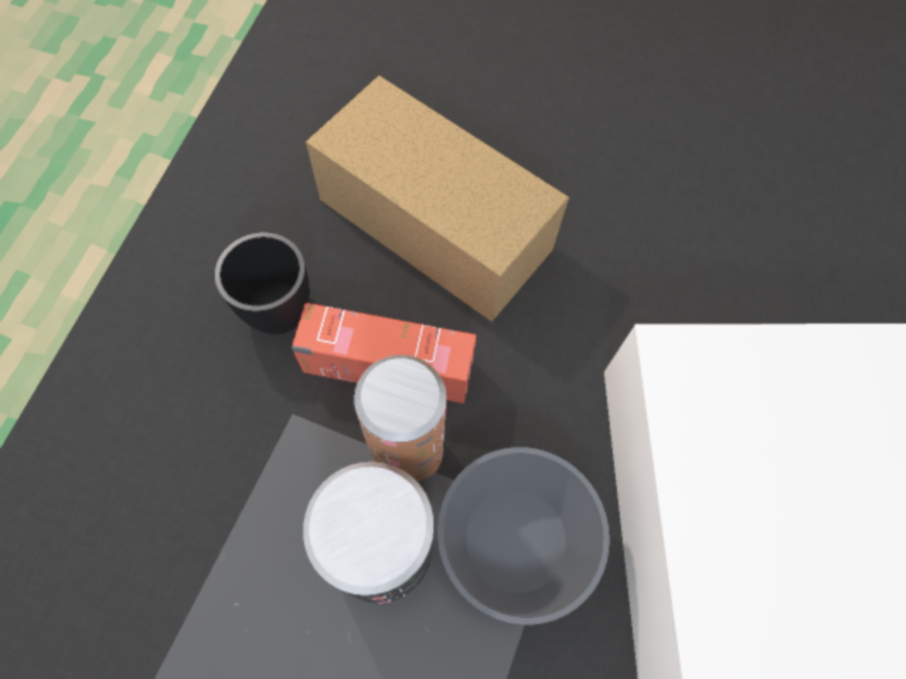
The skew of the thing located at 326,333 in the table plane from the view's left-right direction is 11 deg.
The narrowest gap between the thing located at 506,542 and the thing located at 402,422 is 1.9 centimeters.
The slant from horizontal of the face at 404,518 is 0 deg.
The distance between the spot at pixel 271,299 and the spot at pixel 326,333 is 8.5 centimeters.
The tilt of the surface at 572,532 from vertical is 27 deg.
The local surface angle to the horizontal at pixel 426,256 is 90 deg.
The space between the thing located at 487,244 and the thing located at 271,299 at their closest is 6.9 centimeters.
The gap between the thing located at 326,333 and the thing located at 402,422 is 2.0 centimeters.
